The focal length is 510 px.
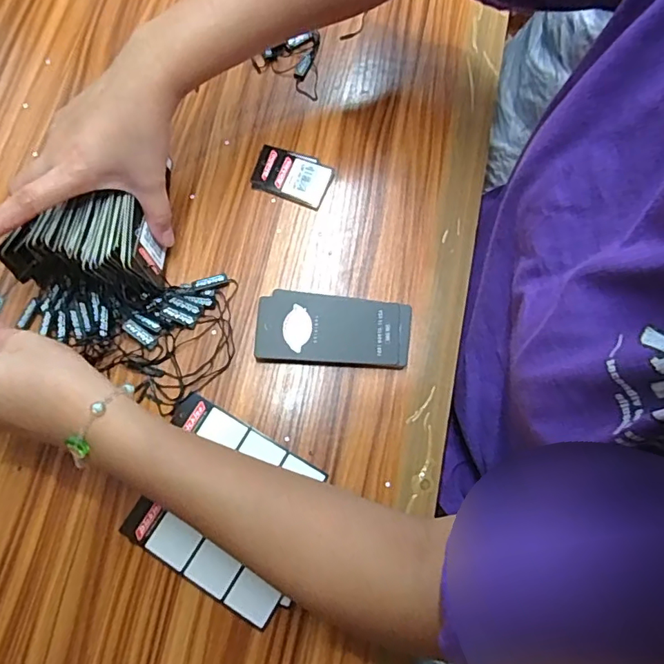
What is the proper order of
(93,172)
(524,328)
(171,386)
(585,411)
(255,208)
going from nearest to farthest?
(585,411) → (524,328) → (93,172) → (171,386) → (255,208)

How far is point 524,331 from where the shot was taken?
29.3 centimetres

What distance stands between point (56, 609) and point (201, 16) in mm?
402

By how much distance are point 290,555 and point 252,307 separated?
0.642 ft

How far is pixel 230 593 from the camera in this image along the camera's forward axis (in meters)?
0.339

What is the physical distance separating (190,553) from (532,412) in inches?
9.55

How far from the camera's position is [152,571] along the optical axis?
1.135 ft

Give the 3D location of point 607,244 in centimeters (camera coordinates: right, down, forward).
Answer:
(14.4, -4.6, 26.4)

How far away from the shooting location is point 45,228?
1.164 feet

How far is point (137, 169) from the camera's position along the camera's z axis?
0.349m

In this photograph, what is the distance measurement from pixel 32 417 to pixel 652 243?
0.329 metres

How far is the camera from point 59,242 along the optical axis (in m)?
0.352

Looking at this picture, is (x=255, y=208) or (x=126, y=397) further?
(x=255, y=208)

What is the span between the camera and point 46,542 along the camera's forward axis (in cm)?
35.1

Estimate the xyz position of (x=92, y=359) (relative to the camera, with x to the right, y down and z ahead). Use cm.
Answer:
(-18.2, 2.1, 38.4)

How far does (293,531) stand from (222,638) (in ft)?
0.426

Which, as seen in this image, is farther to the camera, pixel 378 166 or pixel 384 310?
pixel 378 166

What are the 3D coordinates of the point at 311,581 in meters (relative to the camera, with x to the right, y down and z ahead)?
(-0.011, 0.129, 0.261)

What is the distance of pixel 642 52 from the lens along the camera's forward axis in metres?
0.241

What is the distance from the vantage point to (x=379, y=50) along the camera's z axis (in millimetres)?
469

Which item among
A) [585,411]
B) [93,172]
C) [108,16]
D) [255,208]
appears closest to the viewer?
[585,411]

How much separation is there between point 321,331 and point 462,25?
0.327m

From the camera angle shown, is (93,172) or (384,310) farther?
(384,310)
